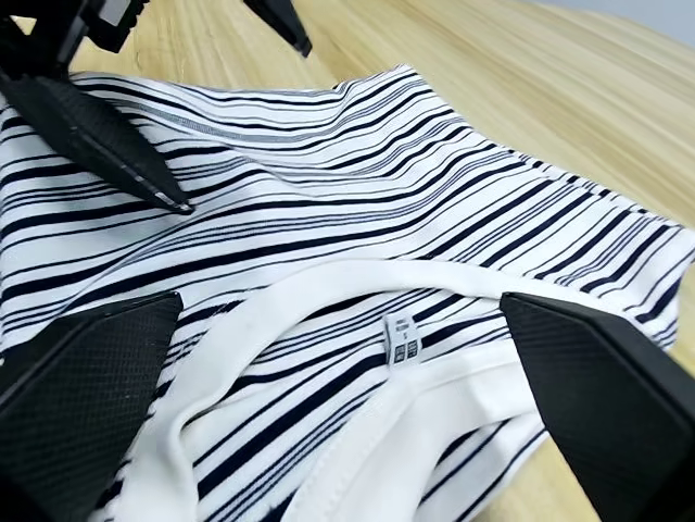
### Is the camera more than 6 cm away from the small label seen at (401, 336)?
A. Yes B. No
A

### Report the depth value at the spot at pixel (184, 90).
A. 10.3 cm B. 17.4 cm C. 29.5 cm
B

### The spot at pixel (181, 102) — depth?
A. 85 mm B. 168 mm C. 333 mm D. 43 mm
B

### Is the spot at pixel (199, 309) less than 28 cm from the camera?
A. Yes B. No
A

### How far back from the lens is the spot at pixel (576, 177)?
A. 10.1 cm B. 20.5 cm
B

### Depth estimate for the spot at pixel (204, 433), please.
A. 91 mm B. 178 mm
A

